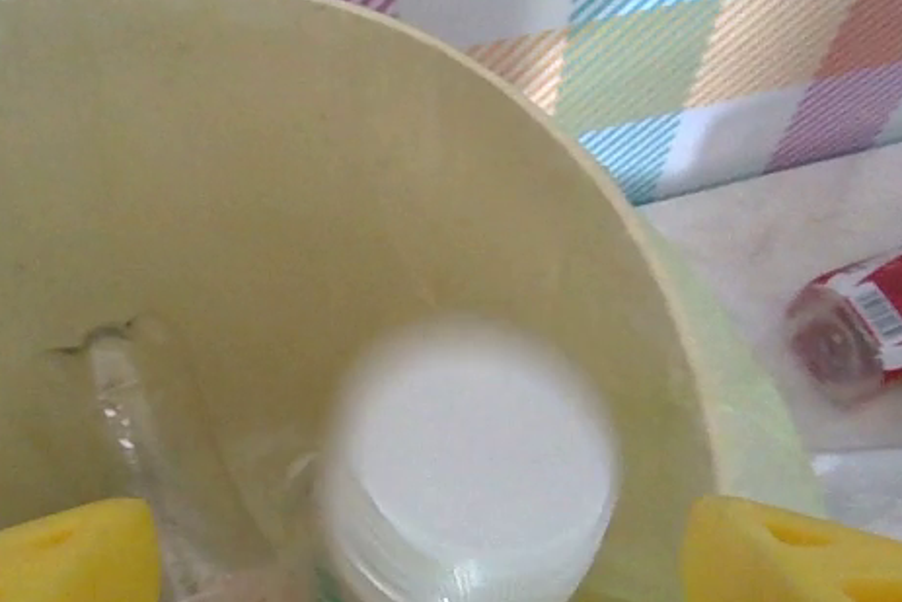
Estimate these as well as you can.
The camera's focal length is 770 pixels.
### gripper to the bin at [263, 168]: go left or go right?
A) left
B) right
A

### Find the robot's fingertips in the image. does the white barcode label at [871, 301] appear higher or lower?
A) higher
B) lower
A

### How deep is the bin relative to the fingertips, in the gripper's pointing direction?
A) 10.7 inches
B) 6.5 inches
B

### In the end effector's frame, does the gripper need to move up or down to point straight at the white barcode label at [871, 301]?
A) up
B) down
B

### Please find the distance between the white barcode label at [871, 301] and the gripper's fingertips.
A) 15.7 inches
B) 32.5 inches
A

